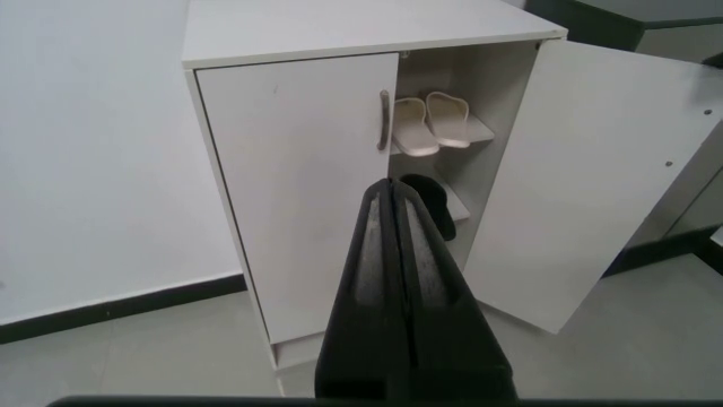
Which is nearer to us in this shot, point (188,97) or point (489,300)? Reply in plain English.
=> It's point (188,97).
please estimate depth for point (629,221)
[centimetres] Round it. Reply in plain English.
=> It's roughly 57 centimeters from the lens.
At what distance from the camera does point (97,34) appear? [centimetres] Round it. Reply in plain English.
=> I'd estimate 54 centimeters.
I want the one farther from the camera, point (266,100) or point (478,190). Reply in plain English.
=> I think point (478,190).
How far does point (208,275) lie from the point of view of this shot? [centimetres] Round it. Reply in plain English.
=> Roughly 93 centimeters.
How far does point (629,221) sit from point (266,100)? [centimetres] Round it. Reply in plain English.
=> That's roughly 56 centimeters.
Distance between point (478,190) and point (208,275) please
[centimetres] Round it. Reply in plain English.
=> The distance is about 68 centimeters.
